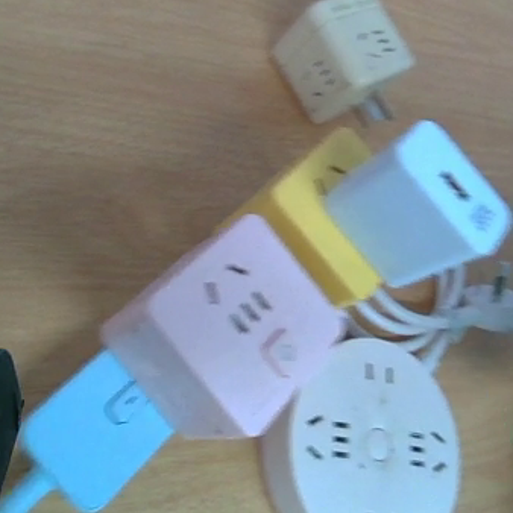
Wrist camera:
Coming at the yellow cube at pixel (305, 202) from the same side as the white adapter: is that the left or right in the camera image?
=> Right
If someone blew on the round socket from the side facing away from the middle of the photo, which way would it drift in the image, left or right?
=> Left
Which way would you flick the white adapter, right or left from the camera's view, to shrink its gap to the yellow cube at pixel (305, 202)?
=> Left
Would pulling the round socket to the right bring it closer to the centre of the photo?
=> No
